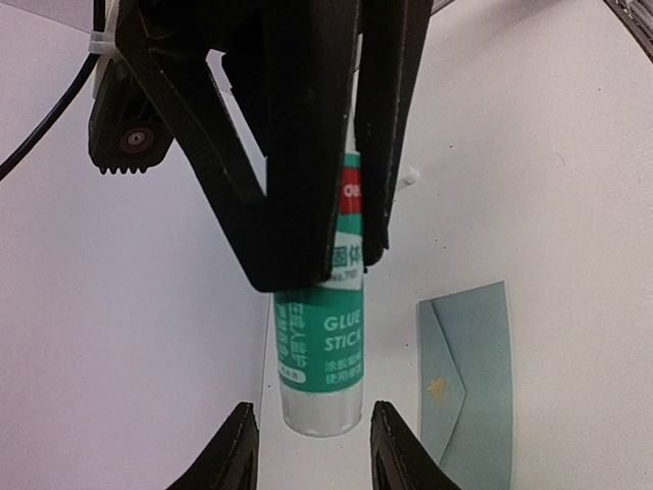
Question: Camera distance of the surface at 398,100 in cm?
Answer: 7.0 cm

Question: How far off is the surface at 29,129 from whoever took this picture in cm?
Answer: 48.0 cm

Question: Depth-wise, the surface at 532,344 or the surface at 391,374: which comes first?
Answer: The surface at 532,344

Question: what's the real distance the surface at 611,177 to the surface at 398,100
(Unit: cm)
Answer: 31.7 cm

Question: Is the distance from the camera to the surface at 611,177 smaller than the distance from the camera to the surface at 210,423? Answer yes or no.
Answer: Yes

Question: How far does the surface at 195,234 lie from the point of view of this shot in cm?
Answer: 65.5 cm

